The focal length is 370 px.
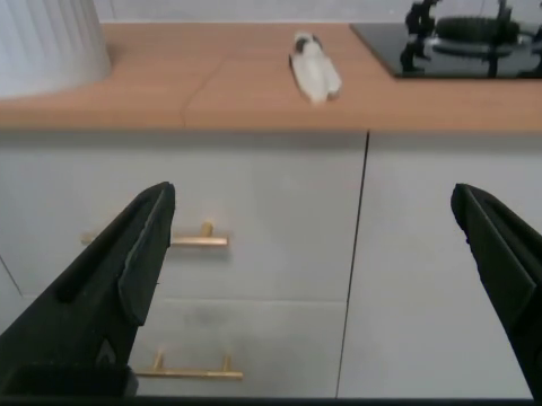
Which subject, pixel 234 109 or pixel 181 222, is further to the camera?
pixel 181 222

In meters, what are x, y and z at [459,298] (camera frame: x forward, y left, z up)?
(0.470, -0.248, -0.126)

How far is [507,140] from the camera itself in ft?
1.097

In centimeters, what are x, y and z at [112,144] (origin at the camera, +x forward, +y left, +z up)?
(34.7, 14.6, 5.4)

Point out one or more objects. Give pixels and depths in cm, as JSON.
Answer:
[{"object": "cabinet doors", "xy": [267, 226], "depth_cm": 40.6}]

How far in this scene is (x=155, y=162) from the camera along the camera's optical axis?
0.358 metres

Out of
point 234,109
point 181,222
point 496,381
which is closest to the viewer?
point 234,109

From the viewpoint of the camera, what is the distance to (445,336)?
519 mm

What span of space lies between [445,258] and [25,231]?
0.480 m

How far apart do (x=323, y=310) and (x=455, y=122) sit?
0.297m

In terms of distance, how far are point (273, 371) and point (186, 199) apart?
0.346 metres

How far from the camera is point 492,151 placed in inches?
13.49

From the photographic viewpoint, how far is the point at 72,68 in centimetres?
36.4

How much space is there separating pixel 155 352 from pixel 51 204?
0.278m

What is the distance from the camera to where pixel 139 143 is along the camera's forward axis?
1.136 feet

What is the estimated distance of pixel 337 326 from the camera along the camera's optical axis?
510mm

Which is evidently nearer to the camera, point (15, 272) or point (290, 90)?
point (290, 90)

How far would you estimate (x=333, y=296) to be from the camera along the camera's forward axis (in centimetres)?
47.2
